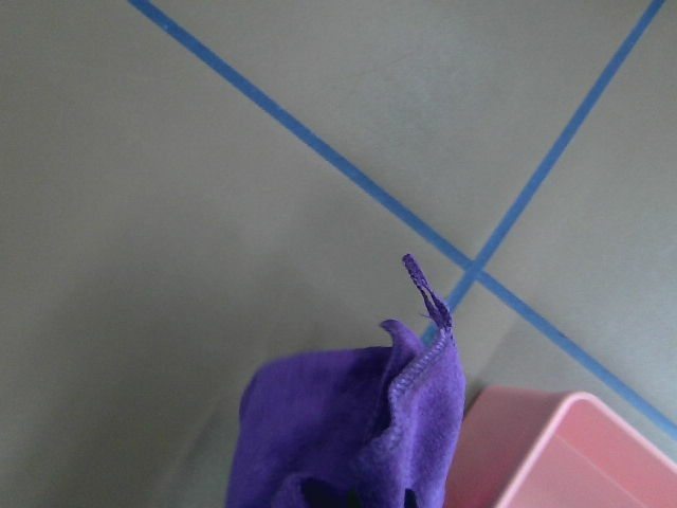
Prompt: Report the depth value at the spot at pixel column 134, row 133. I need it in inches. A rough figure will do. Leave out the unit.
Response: 13

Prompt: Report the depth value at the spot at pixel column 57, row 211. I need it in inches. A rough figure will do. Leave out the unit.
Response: 13

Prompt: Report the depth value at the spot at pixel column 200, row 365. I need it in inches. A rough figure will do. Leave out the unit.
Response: 13

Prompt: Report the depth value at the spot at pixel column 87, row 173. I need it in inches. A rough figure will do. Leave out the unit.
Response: 13

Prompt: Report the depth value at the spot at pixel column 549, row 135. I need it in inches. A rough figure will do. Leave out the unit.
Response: 16

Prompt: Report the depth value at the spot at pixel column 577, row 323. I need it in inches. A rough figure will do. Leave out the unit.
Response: 15

